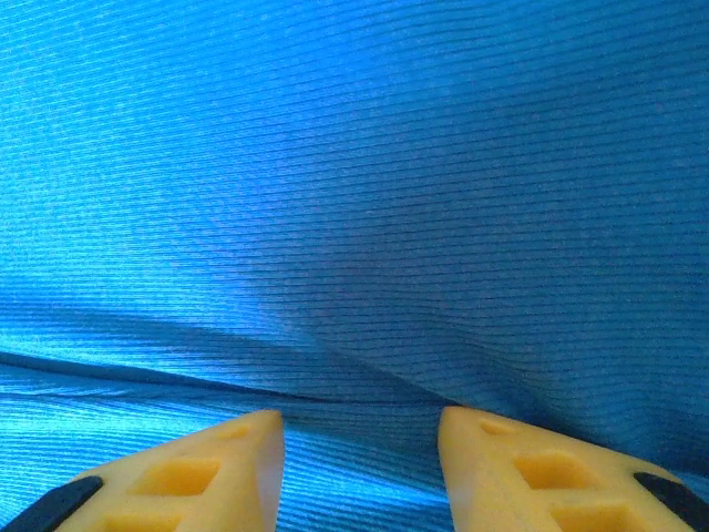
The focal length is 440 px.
* **camera range to the blue cloth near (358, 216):** 9 centimetres
* **tool-frame planar gripper move to the blue cloth:** left 0 centimetres, then up 4 centimetres
